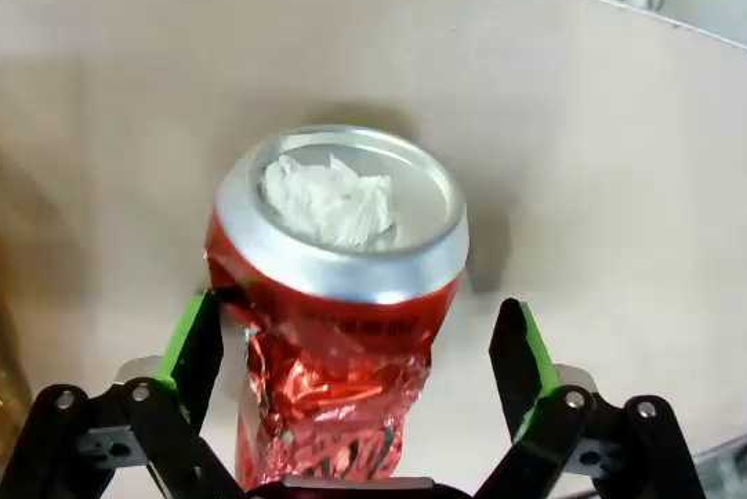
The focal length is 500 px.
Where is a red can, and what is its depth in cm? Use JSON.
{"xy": [343, 322], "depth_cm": 10.0}
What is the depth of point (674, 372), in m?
0.194
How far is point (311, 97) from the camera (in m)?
0.117
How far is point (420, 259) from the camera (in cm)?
9.9
